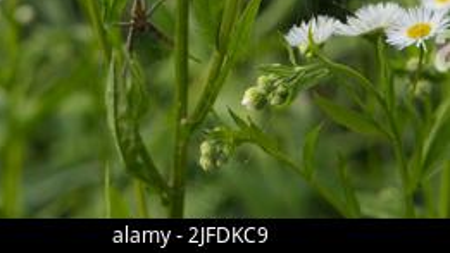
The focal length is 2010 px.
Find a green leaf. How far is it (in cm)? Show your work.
Location: (130, 124)
Endpoints: (114, 54), (164, 198)
Size in pixels = √((164 − 114)² + (198 − 54)²) = 152 px
True size ≈ 3.2 cm
Depth = focal length × true size / size in pixels = 2010 × 3.2 / 152 = 42.3 cm
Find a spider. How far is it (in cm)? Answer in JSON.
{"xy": [142, 23], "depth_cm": 44.4}
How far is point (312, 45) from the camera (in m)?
0.43
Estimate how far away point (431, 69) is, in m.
0.48
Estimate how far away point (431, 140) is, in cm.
45.4
